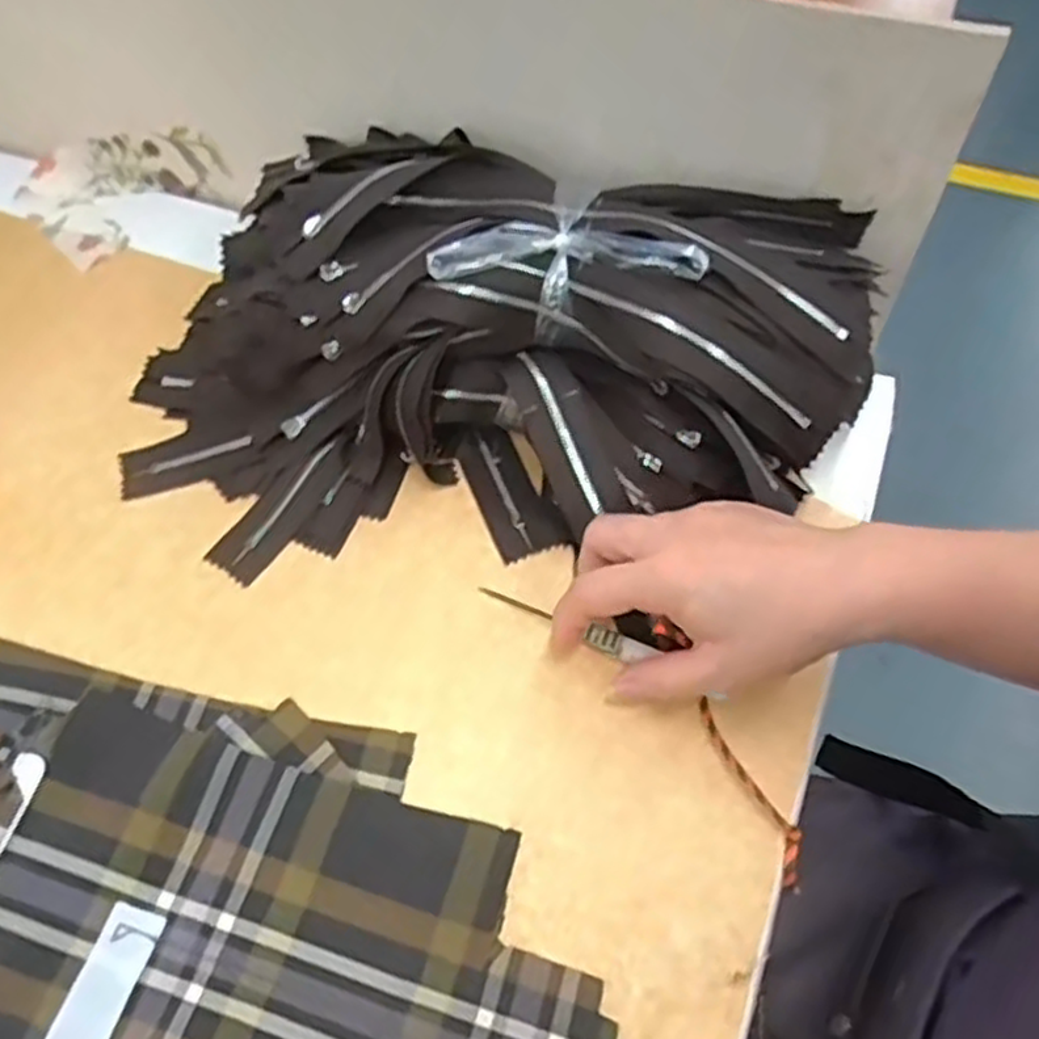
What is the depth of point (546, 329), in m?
0.386
